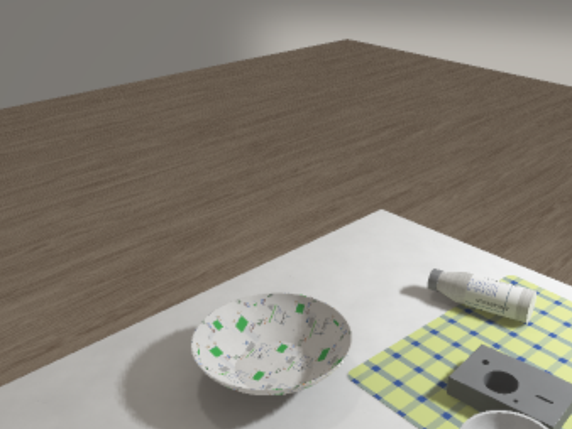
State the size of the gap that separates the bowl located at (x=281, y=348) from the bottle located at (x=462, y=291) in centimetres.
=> 16
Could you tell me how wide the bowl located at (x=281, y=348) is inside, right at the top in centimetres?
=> 18
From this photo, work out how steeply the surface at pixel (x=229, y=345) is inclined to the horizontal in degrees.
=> 37
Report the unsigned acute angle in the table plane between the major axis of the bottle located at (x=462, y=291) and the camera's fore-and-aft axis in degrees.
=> 56
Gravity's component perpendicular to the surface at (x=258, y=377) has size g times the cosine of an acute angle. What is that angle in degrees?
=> 0
